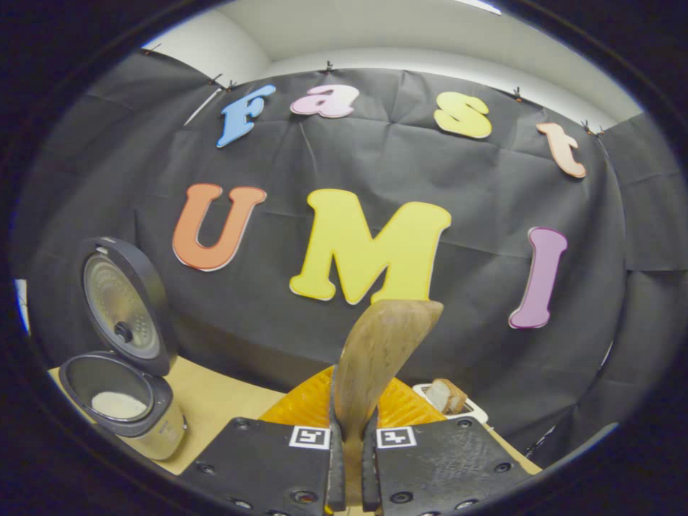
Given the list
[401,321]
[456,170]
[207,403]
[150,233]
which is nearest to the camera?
[401,321]

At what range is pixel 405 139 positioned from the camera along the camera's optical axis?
0.576 m

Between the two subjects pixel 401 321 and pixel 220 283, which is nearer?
pixel 401 321

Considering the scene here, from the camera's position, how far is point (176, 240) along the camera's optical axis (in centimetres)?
61.6

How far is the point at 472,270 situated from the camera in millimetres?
474

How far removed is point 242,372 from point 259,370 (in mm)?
66

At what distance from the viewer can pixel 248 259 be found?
570mm

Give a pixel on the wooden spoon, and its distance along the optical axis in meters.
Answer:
(374, 358), 0.077 meters

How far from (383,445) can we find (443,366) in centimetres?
50.8

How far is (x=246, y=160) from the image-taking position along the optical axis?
0.640m

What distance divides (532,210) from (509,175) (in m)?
0.127

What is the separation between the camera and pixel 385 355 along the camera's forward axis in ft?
0.252

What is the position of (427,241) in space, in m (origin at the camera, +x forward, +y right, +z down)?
(0.504, 0.186, -0.046)

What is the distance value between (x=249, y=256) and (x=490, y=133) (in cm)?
82.2

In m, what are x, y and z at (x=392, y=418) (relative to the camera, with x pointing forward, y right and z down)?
(0.076, 0.021, 0.075)

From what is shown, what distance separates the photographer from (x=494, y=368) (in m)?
0.437

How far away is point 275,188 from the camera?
60.1 cm

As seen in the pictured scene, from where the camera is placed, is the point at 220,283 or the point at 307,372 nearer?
the point at 307,372
